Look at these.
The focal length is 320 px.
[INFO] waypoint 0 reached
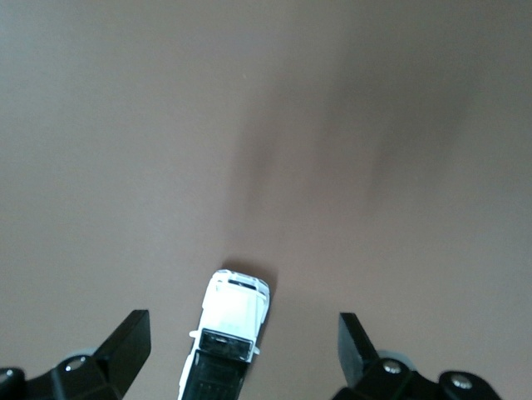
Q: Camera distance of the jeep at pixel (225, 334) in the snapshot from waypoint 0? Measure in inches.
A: Looks like 9.9 inches.
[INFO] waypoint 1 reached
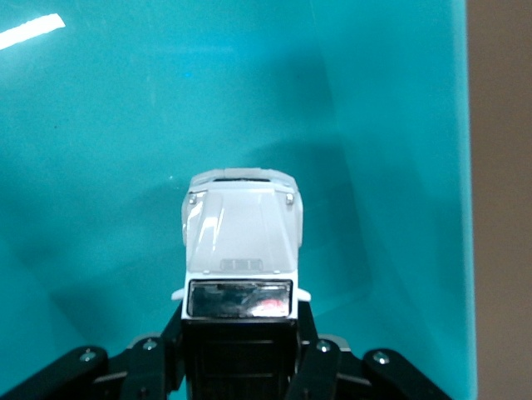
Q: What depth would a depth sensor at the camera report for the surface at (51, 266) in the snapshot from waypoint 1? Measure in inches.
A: Approximately 8.1 inches.
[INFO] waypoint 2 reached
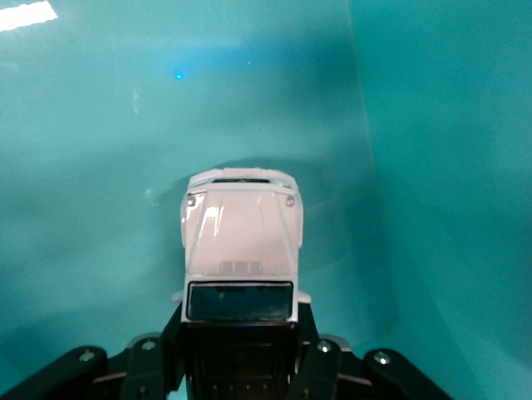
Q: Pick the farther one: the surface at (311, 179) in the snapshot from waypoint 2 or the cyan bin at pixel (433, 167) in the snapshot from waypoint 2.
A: I'd go with the surface at (311, 179) in the snapshot from waypoint 2.
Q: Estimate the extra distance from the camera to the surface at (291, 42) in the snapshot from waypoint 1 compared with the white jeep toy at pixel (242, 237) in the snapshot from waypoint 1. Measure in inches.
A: Around 2.2 inches deeper.
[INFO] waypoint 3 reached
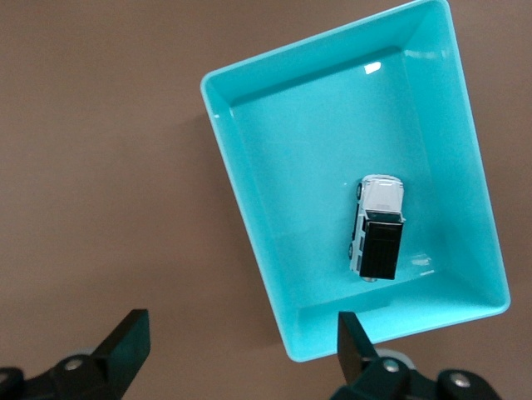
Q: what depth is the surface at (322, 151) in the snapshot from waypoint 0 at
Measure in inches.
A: About 10.2 inches from the camera.
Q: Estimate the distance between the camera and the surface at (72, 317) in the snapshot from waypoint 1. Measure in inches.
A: Roughly 8.8 inches.
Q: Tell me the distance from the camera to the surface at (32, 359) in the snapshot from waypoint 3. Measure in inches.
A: 19.3 inches.
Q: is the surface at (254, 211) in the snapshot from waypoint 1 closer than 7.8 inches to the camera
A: Yep.
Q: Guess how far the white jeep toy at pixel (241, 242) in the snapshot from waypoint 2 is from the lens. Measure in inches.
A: Depth: 5.1 inches.
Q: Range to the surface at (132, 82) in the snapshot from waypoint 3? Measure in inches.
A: Its depth is about 16.4 inches.
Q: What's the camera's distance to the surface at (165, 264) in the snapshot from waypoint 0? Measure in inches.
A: 11.0 inches from the camera.
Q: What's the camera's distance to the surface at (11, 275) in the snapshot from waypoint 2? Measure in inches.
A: About 6.0 inches.
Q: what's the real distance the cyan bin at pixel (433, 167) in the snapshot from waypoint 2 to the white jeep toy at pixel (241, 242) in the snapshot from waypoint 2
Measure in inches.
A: Around 3.2 inches.
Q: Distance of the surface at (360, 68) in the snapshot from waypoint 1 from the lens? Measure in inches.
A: I'd say 6.2 inches.
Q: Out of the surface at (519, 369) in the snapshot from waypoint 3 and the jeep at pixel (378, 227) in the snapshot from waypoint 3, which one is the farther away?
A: The surface at (519, 369) in the snapshot from waypoint 3 sits farther back.
